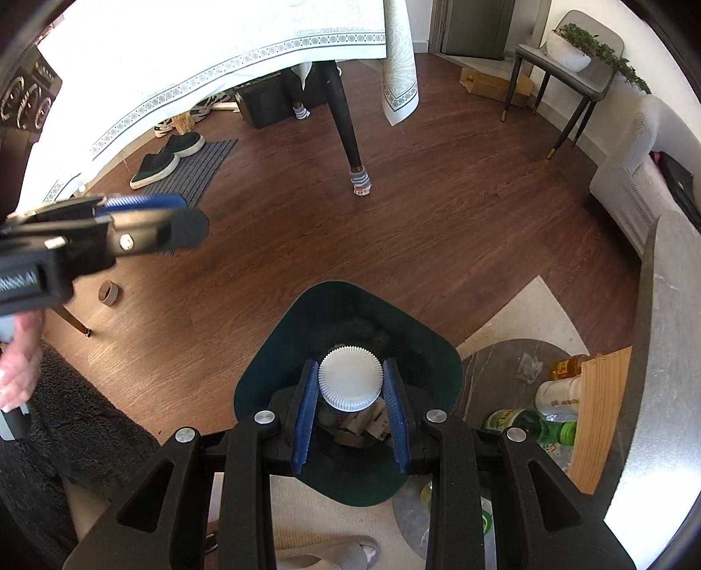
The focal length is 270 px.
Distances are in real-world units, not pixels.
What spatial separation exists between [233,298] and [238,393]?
1.325ft

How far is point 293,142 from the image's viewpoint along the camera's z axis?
2.819 feet

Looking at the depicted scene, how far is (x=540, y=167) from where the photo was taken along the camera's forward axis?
31.70 inches

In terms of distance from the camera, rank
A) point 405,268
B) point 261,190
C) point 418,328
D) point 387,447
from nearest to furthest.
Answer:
point 418,328
point 387,447
point 405,268
point 261,190

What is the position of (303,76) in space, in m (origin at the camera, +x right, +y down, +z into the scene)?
(-0.165, -0.778, 0.710)

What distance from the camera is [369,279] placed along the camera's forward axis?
0.634 meters

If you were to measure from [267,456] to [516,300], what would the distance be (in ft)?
2.290

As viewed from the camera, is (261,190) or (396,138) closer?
(261,190)

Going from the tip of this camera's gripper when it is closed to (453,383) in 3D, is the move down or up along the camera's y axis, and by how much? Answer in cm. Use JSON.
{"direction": "down", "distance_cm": 6.5}

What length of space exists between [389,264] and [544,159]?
93.0cm

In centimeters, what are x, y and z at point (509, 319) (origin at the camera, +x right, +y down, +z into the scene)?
(39.4, 5.9, 57.9)

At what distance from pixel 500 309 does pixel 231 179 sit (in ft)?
3.008

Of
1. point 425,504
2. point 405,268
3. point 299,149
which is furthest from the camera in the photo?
point 299,149

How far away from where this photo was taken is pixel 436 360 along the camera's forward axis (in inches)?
12.78

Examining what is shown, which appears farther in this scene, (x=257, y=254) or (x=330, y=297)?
(x=257, y=254)

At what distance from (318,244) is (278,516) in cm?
66.3

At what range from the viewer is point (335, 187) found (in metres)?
0.753

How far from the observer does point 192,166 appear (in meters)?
0.851

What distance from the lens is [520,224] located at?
0.689 m

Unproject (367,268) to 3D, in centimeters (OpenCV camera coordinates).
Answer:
(4.2, -6.4, 64.6)

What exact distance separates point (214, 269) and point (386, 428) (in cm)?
57.8

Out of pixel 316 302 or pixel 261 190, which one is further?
pixel 261 190

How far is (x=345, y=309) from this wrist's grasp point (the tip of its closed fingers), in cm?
26.0

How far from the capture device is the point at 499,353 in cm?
42.3

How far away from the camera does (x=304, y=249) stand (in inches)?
26.49

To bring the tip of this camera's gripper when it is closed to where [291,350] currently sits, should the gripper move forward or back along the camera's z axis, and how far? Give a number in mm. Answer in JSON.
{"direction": "forward", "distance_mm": 246}

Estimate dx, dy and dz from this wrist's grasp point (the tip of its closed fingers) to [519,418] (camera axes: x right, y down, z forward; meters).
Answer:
(0.227, 0.129, 0.152)
